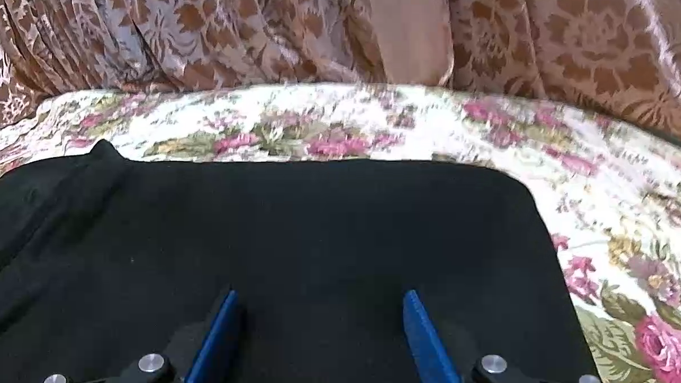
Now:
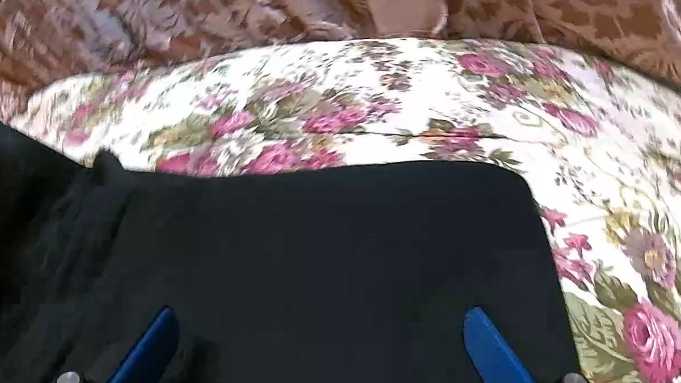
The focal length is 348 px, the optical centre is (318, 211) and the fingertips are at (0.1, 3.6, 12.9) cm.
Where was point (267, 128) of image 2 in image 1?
[272, 147]
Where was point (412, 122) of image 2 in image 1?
[415, 153]
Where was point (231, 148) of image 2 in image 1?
[234, 159]
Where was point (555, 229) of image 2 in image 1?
[559, 250]
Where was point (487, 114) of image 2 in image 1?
[489, 152]
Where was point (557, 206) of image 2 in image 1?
[559, 231]
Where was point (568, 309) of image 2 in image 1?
[579, 320]
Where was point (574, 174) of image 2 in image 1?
[575, 205]
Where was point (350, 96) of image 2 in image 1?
[356, 129]
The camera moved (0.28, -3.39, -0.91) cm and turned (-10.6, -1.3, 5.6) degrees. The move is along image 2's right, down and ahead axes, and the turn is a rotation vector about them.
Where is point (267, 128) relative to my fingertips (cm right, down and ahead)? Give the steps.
Same point in image 1: (272, 147)
Lens distortion: small
Without the rotation = (272, 147) rotated by (10.6, 1.3, -5.6) degrees = (268, 82)
Parallax in y = 82 − 128 = -46 px
Pixels from centre = 82 − 211 = -129 px
Depth = (focal length × move down − pixels from centre × move ahead) ÷ parallax = (348 × (-3.39) − (-129) × (-0.91)) ÷ (-46) = (-1179.72 − 117.39) ÷ (-46) = -1297.11 ÷ (-46) = 28.2 cm
Right of the camera ≈ -4.2 cm
Down from the camera ≈ -6.9 cm
From the fingertips = (right, down, depth) − fingertips = (-4.2, -6.9, 28.2) − (0.1, 3.6, 12.9) = (-4.3, -10.5, 15.3) cm
Between the fingers? no
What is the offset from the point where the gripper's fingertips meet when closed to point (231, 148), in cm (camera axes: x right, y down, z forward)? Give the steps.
Same point in image 1: (234, 159)
Lens distortion: small
Without the rotation = (234, 159) rotated by (10.6, 1.3, -5.6) degrees = (231, 100)
Parallax in y = 100 − 148 = -48 px
Pixels from centre = 100 − 211 = -111 px
Depth = (focal length × move down − pixels from centre × move ahead) ÷ parallax = (348 × (-3.39) − (-111) × (-0.91)) ÷ (-48) = (-1179.72 − 101.01) ÷ (-48) = -1280.73 ÷ (-48) = 26.7 cm
Right of the camera ≈ -6.9 cm
Down from the camera ≈ -5.0 cm
From the fingertips = (right, down, depth) − fingertips = (-6.9, -5.0, 26.7) − (0.1, 3.6, 12.9) = (-7.0, -8.6, 13.8) cm
Between the fingers? no
